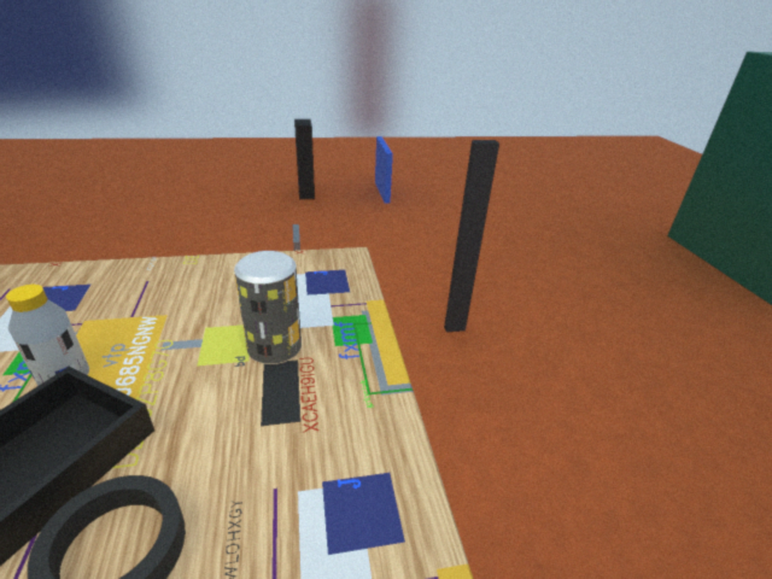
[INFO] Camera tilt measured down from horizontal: 34°
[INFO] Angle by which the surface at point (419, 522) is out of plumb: 90°
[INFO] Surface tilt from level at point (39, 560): 0°
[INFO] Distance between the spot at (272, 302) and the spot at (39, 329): 23cm
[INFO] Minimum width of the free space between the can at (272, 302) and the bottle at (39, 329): 17cm
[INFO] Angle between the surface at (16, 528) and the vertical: 0°
